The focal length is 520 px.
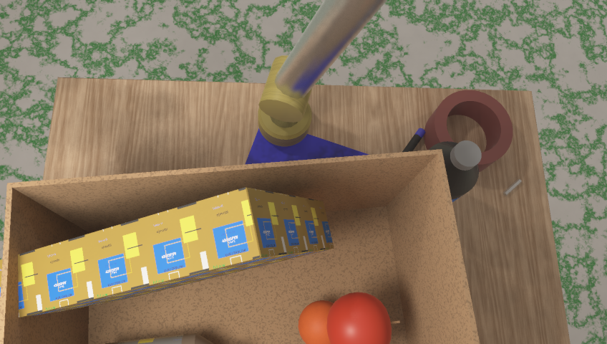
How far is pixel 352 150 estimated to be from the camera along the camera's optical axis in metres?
0.728

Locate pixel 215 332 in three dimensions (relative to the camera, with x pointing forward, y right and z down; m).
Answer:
(0.639, -0.109, 0.198)

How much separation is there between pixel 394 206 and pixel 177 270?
0.339 metres

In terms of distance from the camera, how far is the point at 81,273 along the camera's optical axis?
43.1 cm

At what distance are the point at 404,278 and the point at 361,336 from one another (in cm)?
13.4

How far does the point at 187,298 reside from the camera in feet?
2.127

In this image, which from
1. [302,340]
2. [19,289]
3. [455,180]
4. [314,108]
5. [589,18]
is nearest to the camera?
[19,289]

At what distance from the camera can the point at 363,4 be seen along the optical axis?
408 millimetres

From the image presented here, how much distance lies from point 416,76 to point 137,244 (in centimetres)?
151.8

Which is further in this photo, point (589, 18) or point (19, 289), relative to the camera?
point (589, 18)

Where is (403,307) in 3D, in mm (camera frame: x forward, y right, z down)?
(660, 128, 172)

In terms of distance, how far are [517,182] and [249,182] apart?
414 millimetres

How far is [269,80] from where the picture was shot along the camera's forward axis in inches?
24.25

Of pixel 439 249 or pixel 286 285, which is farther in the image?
pixel 286 285

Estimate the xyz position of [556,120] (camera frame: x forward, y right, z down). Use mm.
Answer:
(1778, 872, -179)

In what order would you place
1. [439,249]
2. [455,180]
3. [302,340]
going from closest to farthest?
[439,249], [455,180], [302,340]

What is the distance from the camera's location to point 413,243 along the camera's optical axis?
597 mm

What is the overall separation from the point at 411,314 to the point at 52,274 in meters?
0.402

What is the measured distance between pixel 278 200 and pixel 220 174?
0.241ft

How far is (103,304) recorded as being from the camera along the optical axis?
2.094ft

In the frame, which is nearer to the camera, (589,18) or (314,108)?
(314,108)

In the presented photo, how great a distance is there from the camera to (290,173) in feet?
1.659

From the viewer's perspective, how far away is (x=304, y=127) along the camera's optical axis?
0.695 metres
